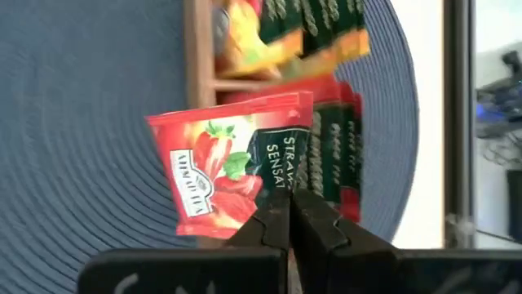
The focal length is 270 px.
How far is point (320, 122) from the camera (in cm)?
12.7
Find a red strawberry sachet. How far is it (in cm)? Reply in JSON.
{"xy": [232, 146], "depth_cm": 10.4}
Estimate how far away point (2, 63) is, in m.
0.141
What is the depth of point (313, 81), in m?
0.133
